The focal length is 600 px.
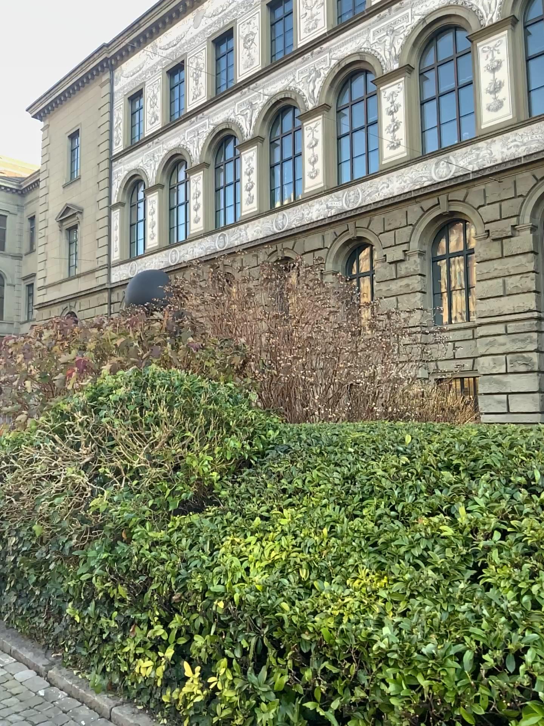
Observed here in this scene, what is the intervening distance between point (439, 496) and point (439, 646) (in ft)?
2.99

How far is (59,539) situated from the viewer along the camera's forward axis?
164 inches

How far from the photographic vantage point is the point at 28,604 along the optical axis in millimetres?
4344

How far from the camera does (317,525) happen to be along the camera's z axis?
320 cm

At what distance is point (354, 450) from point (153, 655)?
1685mm

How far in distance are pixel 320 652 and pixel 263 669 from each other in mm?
360

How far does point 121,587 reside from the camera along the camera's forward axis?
11.8 feet

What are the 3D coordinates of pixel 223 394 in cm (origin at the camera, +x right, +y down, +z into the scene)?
(-36, 30, 465)

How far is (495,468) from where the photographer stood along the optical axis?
313cm

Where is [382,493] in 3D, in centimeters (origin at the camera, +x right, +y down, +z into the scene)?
(61, 75, 327)

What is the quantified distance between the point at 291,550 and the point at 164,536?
0.92 meters

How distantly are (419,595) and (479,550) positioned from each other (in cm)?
33

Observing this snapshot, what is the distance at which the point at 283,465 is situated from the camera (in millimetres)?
4004

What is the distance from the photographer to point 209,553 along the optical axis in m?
3.33

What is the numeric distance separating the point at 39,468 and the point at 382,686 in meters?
3.22

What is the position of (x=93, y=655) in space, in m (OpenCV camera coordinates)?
(-1.12, 1.89, 3.79)

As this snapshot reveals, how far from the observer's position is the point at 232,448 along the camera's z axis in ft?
14.0

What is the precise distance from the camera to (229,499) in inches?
150
